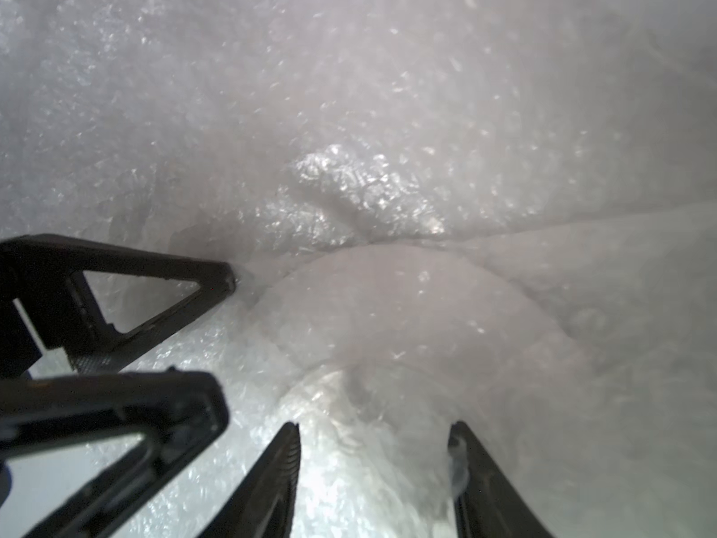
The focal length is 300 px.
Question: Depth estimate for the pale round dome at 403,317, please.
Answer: About 129 millimeters from the camera.

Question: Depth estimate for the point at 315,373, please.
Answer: About 141 millimeters from the camera.

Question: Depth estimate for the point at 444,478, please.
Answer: About 122 millimeters from the camera.

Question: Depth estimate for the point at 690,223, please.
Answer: About 102 millimeters from the camera.

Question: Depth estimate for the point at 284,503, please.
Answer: About 78 millimeters from the camera.

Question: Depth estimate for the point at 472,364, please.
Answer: About 123 millimeters from the camera.

